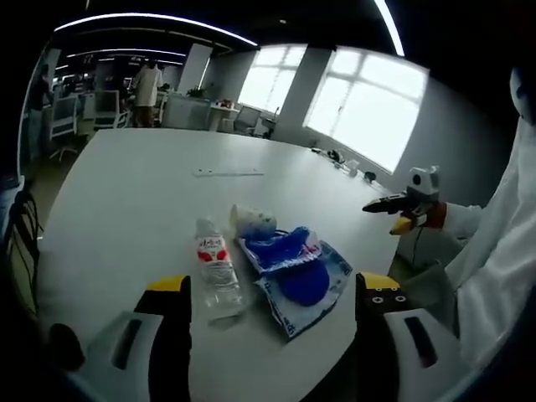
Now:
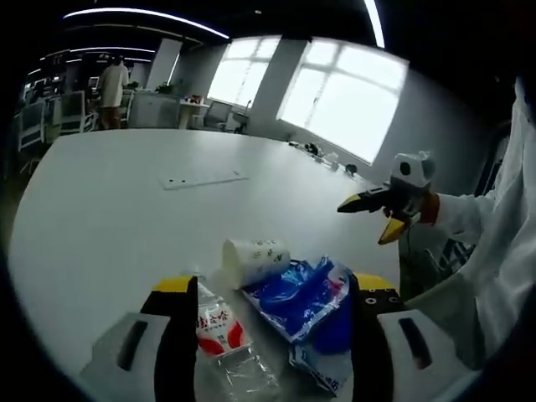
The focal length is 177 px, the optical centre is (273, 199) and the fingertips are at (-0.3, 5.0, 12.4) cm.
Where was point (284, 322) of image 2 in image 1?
[259, 259]
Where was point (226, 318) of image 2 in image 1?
[220, 244]
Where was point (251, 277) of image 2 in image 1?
[244, 230]
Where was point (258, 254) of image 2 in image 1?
[251, 214]
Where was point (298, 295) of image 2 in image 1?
[276, 244]
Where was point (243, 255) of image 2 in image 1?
[240, 212]
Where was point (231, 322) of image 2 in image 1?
[222, 247]
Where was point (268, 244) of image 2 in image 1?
[261, 211]
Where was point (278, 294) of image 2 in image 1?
[260, 240]
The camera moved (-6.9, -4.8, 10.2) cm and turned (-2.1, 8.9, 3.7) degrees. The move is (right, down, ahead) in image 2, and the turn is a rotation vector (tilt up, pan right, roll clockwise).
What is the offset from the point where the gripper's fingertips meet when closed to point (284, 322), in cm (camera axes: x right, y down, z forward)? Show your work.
Match in image 1: (259, 259)
Lens distortion: too large to triangulate
Depth by eye ≈ 15.9 cm
Right of the camera ≈ 1.2 cm
Down from the camera ≈ 13.6 cm
Offset = (right, down, depth) - fingertips = (1.2, 13.6, 15.9) - (-0.3, 5.0, 12.4) = (1.5, 8.6, 3.5) cm
Would the fingertips close on that exact spot? no
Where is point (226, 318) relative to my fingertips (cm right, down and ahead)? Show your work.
Match in image 1: (220, 244)
Lens distortion: too large to triangulate
Depth by eye ≈ 13.4 cm
Right of the camera ≈ -4.4 cm
Down from the camera ≈ 11.2 cm
Offset = (right, down, depth) - fingertips = (-4.4, 11.2, 13.4) - (-0.3, 5.0, 12.4) = (-4.1, 6.2, 1.0) cm
Would the fingertips close on that exact spot? no
